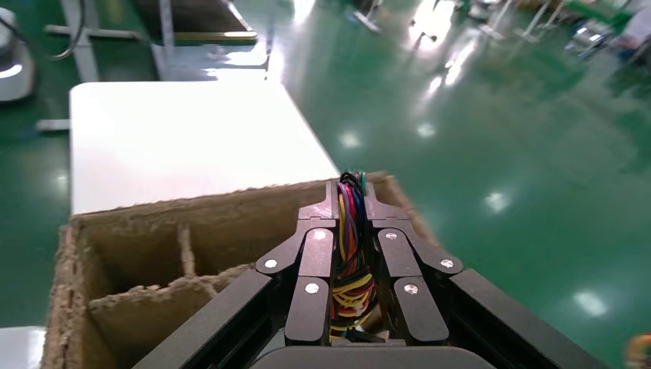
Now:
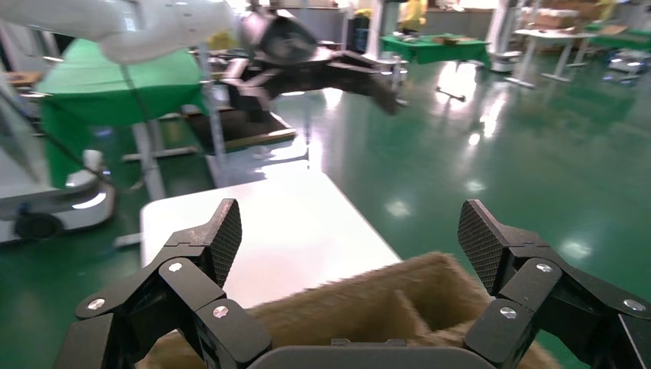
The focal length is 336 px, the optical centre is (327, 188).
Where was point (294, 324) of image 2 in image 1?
[232, 219]
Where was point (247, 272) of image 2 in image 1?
[189, 172]
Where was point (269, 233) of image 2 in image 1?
[215, 137]
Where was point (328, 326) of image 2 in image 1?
[266, 227]
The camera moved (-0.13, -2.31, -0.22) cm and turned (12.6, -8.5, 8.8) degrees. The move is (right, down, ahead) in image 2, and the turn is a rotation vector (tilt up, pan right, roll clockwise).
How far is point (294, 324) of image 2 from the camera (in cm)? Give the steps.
In image 1: (232, 219)
Lens distortion: small
Corrected for the turn = (232, 219) rotated by (-12.6, 8.5, -8.8) degrees = (292, 305)
Disparity in y = 305 - 324 = -19 px
Pixels from centre = 305 - 188 = 117 px
Depth = (focal length · move down - pixels from centre · move ahead) / disparity = (336 · (-2.31) - 117 · (-0.22)) / (-19) = (-776.16 - (-25.74)) / (-19) = -750.42 / (-19) = 39.5 cm
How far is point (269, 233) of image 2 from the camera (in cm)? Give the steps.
In image 1: (215, 137)
Lens distortion: small
Corrected for the turn = (215, 137) rotated by (-12.6, 8.5, -8.8) degrees = (268, 225)
Disparity in y = 225 - 233 = -8 px, too small to triangulate
Depth by eye ≈ 91.6 cm
